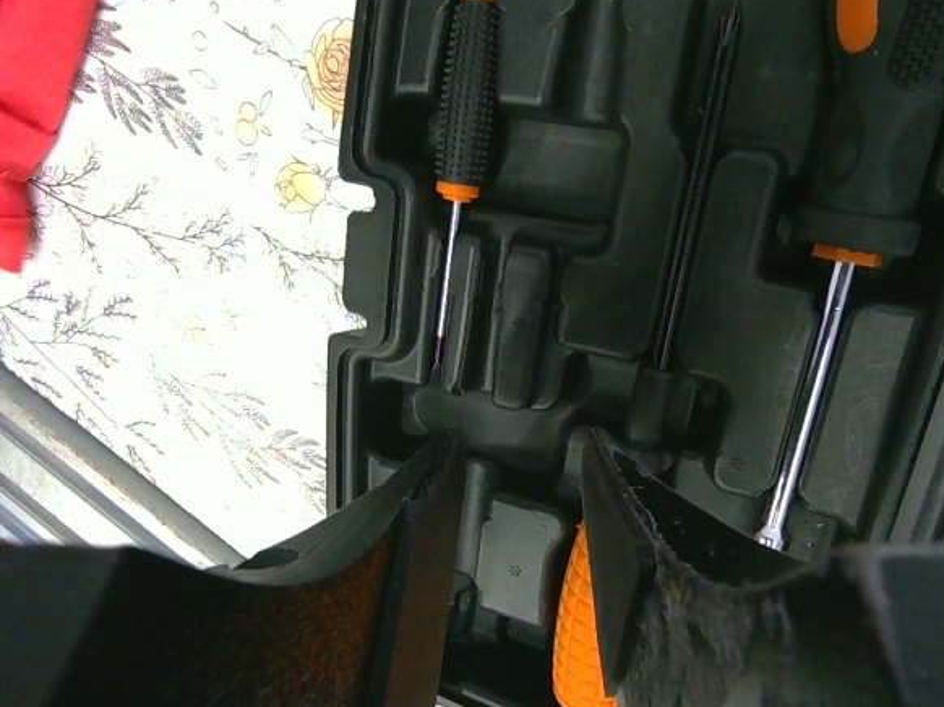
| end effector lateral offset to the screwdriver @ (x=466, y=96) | left by 1.4 cm |
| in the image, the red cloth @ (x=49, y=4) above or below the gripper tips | above |
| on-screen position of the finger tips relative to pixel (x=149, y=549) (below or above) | above |
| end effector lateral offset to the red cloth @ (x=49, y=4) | left by 15.1 cm |
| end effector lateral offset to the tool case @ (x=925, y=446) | right by 8.6 cm |
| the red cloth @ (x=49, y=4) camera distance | 20.0 cm |
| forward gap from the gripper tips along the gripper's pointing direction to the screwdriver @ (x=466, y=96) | 6.5 cm |
